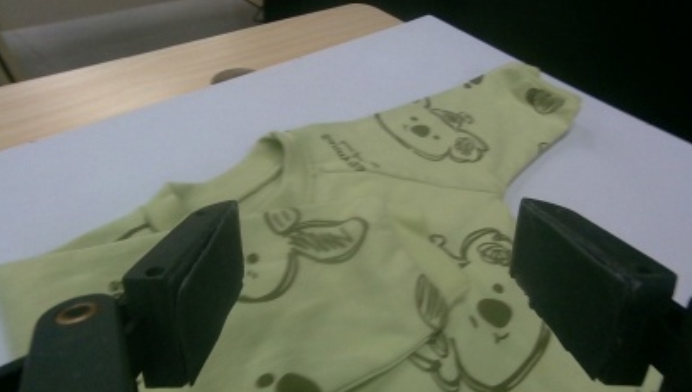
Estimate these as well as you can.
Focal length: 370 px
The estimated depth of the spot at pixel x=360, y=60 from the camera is 13.1 in.
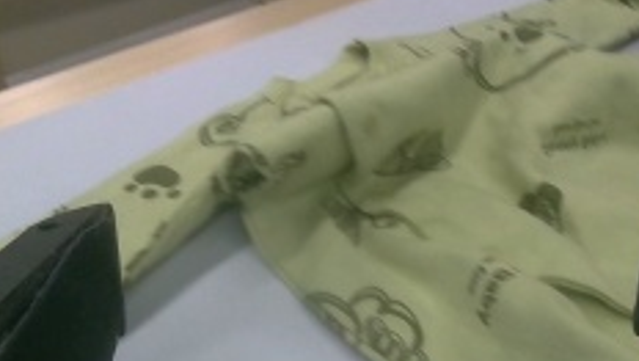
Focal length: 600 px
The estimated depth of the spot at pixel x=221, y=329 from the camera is 8.9 in.
